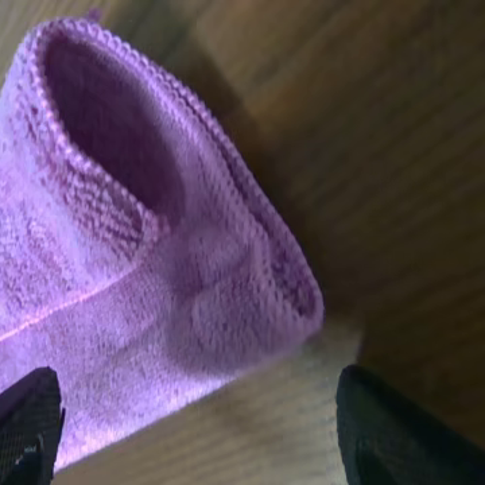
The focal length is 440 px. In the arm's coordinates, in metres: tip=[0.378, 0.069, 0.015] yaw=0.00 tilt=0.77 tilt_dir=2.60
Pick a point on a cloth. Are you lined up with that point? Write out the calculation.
Cloth: at (111, 268)
Where the gripper would land if lowered vertically: (238, 377)
Error right in the image ≈ -0.041 m
Error up in the image ≈ 0.024 m
Image right, in the arm's axes = (cos(yaw), sin(yaw)) = (cos(0.00), sin(0.00)) = (1.000, 0.000)
Image up, in the arm's axes = (-sin(yaw), cos(yaw)) = (0.000, 1.000)
Move = error right · image right + error up · image up = -0.041 · (1.000, 0.000) + 0.024 · (0.000, 1.000) = (-0.041, 0.024) m
New position = tip + move = (0.378, 0.069) + (-0.041, 0.024) = (0.337, 0.093) m
Distance to move = √((-0.041)² + 0.024²) = 0.048 m
Lined up (within 0.02 m)? 0.048 ≥ 0.02, so no
